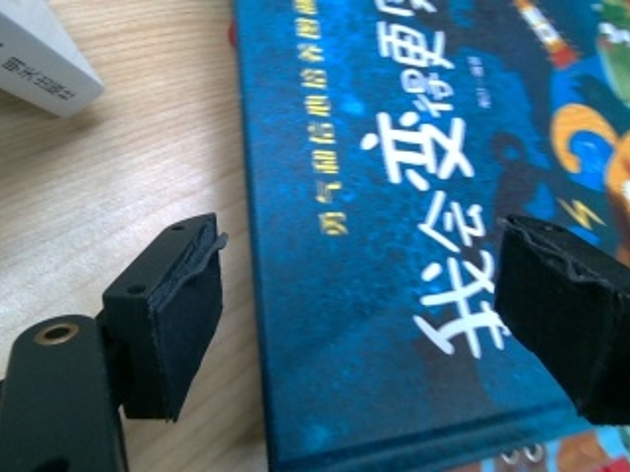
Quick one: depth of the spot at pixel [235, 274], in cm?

13.4 centimeters.

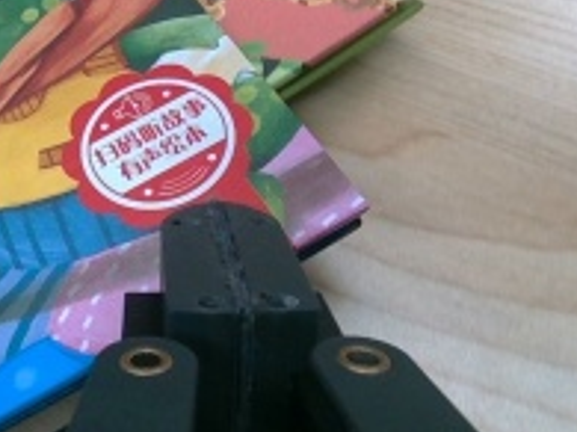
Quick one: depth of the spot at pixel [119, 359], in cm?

6.7 centimeters.

